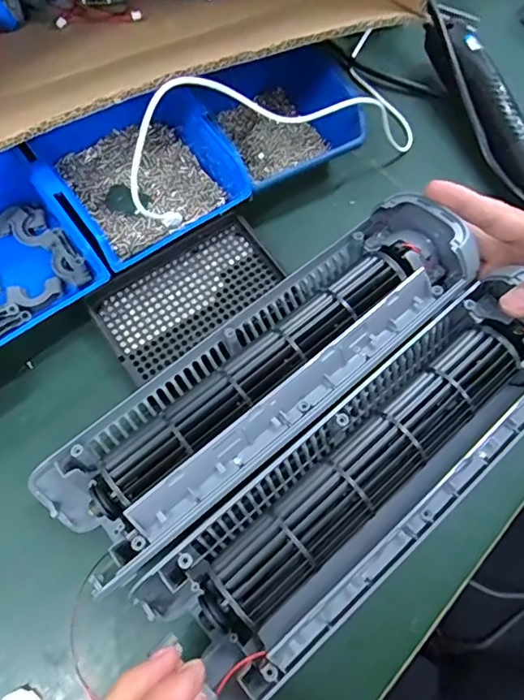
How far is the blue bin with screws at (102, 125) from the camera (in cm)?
38.5
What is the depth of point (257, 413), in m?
0.291
